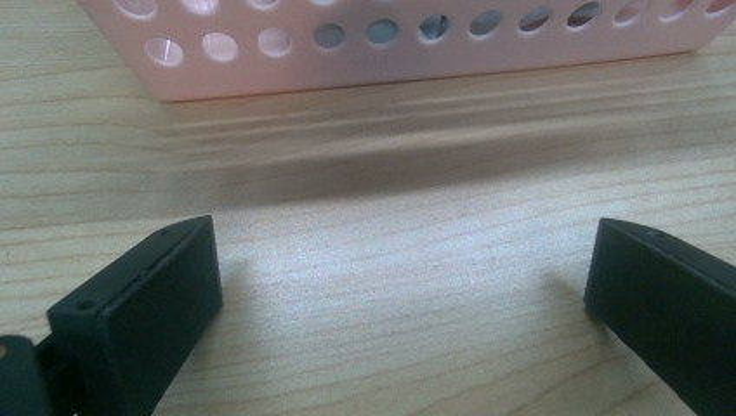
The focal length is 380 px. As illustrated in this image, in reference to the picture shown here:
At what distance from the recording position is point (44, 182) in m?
0.148

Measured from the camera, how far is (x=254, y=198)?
0.146 meters

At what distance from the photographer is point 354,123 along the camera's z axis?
0.163 meters

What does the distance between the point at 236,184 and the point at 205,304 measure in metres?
0.069

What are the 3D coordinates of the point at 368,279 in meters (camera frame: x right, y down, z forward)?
(0.000, 0.025, 0.132)

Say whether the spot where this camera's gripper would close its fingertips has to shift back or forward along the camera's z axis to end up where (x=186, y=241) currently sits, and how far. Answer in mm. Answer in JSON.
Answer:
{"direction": "back", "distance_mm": 34}

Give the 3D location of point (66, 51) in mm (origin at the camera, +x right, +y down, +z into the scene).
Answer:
(-146, -76, 181)

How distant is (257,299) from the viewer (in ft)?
0.421

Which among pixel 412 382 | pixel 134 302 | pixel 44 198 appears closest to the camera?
pixel 134 302

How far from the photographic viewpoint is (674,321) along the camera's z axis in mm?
74

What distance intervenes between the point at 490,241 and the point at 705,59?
0.157m

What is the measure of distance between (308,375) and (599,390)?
0.092 metres

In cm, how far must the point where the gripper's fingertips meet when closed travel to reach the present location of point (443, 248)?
3.1

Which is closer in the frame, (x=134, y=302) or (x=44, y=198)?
(x=134, y=302)

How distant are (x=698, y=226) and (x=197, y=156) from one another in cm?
20.0

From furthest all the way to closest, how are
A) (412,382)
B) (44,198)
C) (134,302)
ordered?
(44,198) > (412,382) > (134,302)

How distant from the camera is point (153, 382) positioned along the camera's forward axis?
0.069m

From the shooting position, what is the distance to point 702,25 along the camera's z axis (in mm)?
171

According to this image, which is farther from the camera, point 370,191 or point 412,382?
point 370,191

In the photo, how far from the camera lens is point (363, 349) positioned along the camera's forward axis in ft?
0.400

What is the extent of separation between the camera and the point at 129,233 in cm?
13.8

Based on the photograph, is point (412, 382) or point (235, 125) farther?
point (235, 125)

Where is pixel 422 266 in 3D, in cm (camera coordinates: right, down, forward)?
(1.9, 2.1, 13.5)

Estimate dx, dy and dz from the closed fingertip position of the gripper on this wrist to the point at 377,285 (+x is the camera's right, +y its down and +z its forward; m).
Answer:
(-0.006, 0.019, 0.018)

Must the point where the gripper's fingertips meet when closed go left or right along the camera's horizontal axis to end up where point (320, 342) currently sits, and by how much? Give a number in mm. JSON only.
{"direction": "left", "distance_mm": 25}

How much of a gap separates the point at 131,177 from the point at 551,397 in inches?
6.72

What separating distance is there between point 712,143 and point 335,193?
164 millimetres
